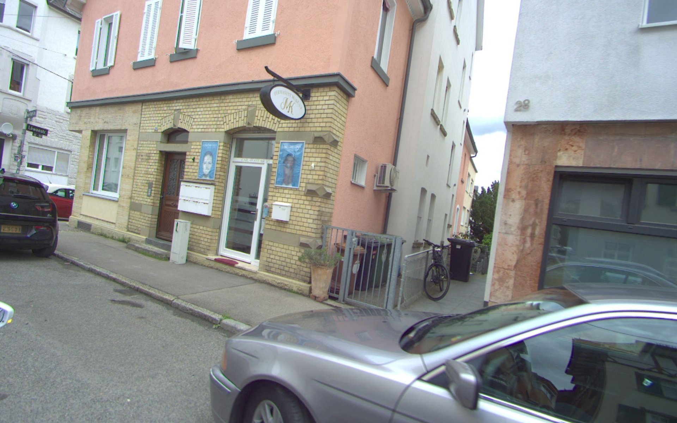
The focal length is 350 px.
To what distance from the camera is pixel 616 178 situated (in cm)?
424

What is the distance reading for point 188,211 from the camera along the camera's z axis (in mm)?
8136

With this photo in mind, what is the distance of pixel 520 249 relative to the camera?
4.55 m

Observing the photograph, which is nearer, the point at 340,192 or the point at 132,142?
the point at 340,192

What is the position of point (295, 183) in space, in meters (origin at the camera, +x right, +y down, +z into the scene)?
(-0.85, -0.69, 6.60)

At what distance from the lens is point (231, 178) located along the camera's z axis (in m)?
7.97

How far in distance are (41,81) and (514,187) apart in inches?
1039

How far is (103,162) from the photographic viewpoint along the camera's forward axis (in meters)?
11.1

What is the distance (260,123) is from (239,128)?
0.66 m

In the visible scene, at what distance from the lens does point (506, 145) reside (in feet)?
15.9

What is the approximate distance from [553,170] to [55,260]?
29.4 ft

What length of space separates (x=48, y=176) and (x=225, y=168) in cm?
1997

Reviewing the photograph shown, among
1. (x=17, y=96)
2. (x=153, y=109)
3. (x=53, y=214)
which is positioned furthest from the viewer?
(x=17, y=96)

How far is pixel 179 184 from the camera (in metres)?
9.00

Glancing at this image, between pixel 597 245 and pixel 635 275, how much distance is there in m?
0.50

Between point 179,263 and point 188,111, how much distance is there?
11.8 feet

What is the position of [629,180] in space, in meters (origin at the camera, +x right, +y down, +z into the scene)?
(3.47, -0.47, 4.17)

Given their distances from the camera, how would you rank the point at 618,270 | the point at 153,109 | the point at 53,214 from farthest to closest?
1. the point at 153,109
2. the point at 53,214
3. the point at 618,270

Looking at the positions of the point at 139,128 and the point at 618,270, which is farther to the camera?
the point at 139,128

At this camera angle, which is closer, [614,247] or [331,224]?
[614,247]

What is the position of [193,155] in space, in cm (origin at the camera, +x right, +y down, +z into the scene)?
(-351, -151, 832)

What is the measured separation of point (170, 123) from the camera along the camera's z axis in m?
8.86

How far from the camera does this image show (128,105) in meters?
10.1
